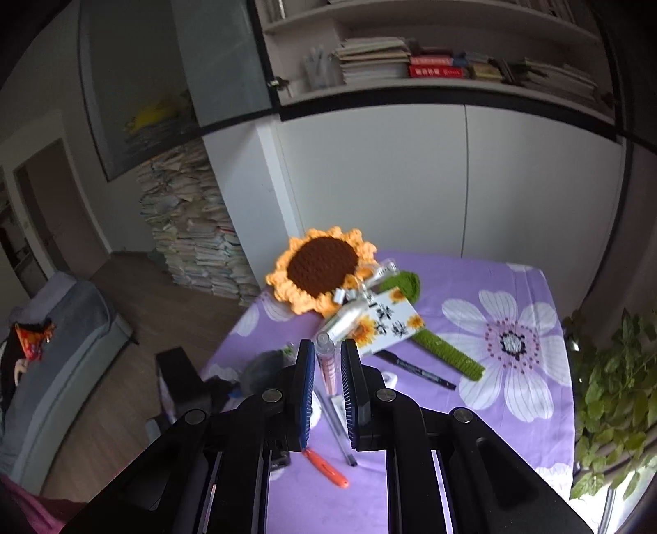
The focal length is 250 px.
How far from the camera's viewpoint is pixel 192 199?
102.9cm

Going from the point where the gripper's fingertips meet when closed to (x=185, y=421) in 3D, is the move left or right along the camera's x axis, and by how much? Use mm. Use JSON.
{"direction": "left", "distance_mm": 45}

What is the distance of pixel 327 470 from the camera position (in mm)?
234

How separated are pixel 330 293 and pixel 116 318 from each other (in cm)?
138.3

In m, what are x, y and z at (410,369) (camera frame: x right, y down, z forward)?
(0.116, 0.122, 0.324)

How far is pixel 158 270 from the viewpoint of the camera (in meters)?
1.92

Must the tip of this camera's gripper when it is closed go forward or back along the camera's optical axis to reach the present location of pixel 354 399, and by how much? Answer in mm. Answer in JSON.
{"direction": "back", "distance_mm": 54}

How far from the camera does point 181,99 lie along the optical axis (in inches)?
14.32

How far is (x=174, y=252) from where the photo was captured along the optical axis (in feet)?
4.58

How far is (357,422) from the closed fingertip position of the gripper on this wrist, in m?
0.06

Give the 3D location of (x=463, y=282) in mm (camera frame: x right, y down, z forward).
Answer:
(262, 4, 435)

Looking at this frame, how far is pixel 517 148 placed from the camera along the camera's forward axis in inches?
17.06

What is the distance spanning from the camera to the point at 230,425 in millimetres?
66

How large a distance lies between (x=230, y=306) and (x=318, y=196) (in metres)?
0.88

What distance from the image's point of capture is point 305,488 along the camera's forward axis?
0.23 m

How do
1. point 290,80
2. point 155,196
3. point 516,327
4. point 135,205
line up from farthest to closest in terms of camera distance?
point 135,205 > point 155,196 > point 290,80 > point 516,327

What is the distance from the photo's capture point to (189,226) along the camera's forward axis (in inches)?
45.88

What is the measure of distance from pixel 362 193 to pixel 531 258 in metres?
0.57

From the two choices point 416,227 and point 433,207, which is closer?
point 433,207

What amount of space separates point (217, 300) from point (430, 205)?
1.26 meters

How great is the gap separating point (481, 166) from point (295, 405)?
0.69 metres

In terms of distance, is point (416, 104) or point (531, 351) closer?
point (531, 351)

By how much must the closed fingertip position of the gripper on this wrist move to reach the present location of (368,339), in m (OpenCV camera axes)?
(0.060, 0.047, 0.224)

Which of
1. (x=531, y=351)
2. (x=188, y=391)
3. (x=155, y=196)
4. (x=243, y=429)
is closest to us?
(x=243, y=429)

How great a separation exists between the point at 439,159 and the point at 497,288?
0.36 metres

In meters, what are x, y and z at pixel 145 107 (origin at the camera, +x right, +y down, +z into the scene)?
(-0.344, -0.330, 0.302)
